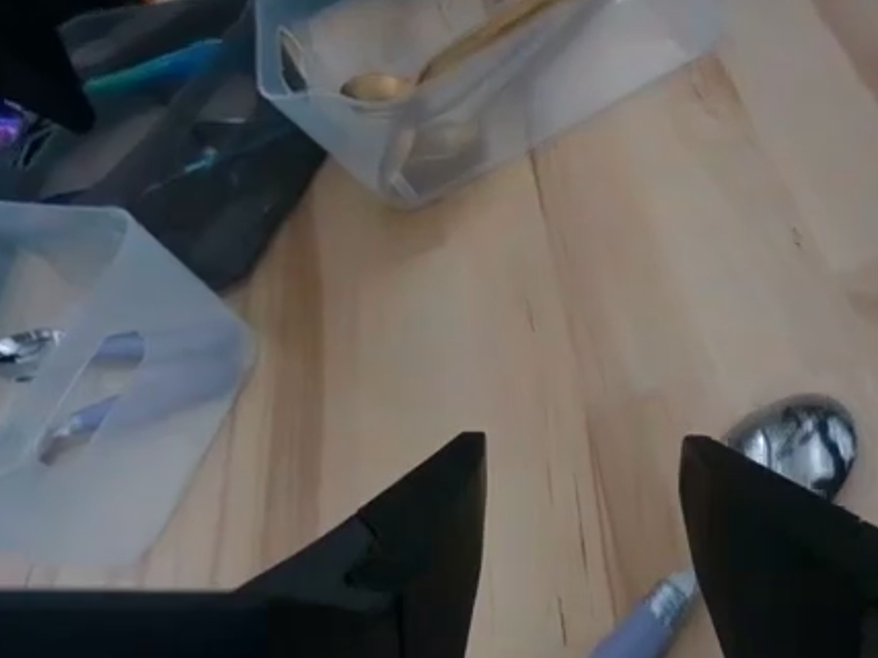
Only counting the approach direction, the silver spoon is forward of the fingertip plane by 7 cm.
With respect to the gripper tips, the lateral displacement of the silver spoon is 6 cm right.
